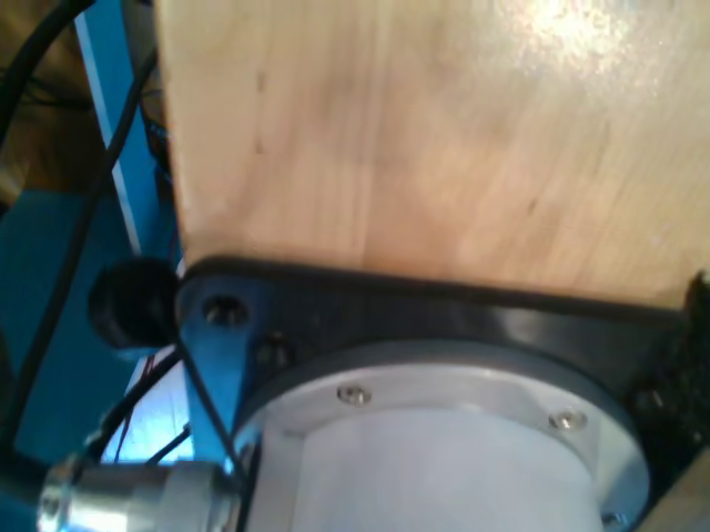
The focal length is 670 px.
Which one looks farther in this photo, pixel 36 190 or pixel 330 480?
pixel 36 190

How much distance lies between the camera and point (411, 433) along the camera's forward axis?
16.1 cm

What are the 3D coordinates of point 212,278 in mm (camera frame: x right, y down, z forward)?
(-33, 2, 159)

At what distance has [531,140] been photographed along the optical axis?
0.436 ft

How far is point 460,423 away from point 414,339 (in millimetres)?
23

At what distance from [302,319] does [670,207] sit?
0.281 feet

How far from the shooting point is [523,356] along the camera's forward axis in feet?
0.537

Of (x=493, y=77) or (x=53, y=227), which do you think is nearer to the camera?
(x=493, y=77)

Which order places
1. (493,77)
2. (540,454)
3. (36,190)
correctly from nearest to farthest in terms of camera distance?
(493,77) < (540,454) < (36,190)

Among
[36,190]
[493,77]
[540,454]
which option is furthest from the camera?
[36,190]

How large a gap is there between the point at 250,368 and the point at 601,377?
3.56 inches

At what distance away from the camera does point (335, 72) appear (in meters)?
0.127

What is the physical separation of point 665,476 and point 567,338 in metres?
0.069

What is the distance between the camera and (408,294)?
15.7cm

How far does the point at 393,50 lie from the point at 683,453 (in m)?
0.142

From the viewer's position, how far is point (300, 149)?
0.456 feet

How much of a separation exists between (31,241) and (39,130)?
237 mm

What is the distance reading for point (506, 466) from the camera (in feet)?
0.519

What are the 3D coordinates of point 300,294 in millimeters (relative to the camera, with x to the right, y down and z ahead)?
(-12, 6, 160)

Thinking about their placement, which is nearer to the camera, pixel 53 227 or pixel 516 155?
pixel 516 155

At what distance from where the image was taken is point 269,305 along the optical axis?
163 mm

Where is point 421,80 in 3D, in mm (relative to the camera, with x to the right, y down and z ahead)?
(13, -36, 127)

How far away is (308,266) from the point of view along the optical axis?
16.1 cm
